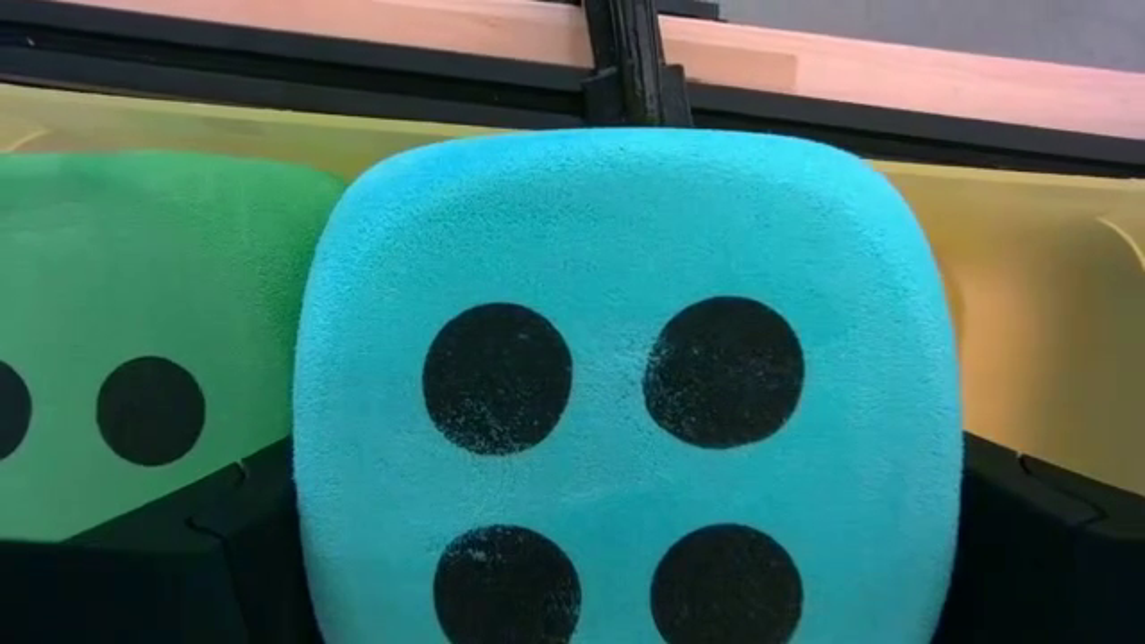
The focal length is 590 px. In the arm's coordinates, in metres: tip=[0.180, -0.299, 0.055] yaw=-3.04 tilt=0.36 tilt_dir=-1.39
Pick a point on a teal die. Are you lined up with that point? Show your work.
Teal die: at (618, 383)
Spot straight below the gripper: (626, 420)
Gap right in the image ≈ -0.004 m
Gap up in the image ≈ 0.011 m
Image right, in the arm's axes = (cos(yaw), sin(yaw)) = (cos(-3.04), sin(-3.04)) = (-0.995, -0.101)
Image up, in the arm's axes = (-sin(yaw), cos(yaw)) = (0.101, -0.995)
Move = gap right · image right + gap up · image up = -0.004 · (-0.995, -0.101) + 0.011 · (0.101, -0.995) = (0.005, -0.011) m
Goal = tip + move = (0.180, -0.299) + (0.005, -0.011) = (0.185, -0.310) m
Distance to move = √(0.005² + (-0.011)²) = 0.012 m
Lined up (within 0.02 m)? 0.012 < 0.02, so yes
